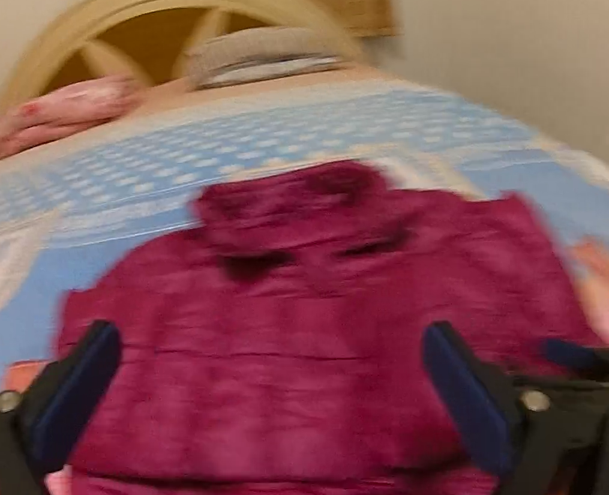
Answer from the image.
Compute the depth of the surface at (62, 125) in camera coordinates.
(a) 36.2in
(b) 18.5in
(a)
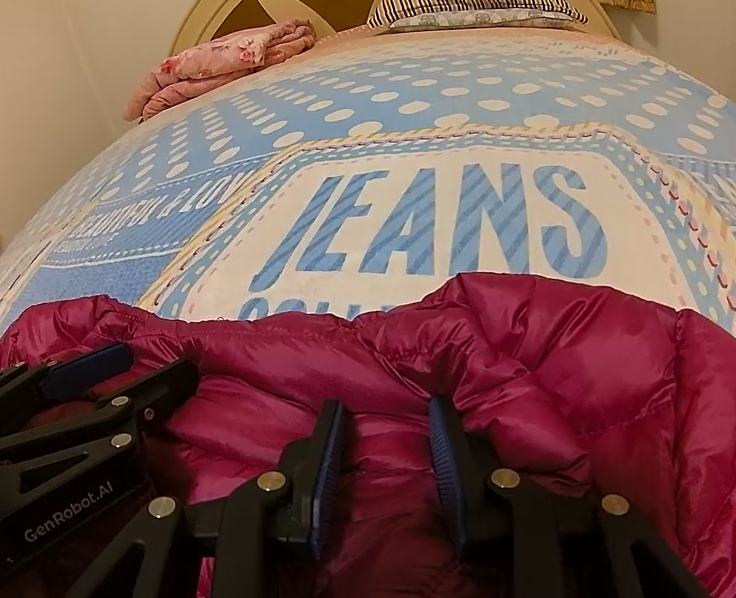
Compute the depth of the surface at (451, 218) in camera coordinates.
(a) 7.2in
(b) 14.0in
(a)
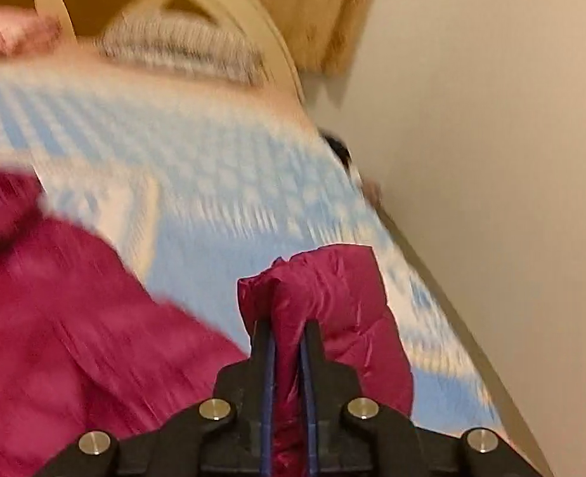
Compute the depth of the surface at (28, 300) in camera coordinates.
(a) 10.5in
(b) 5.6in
(a)
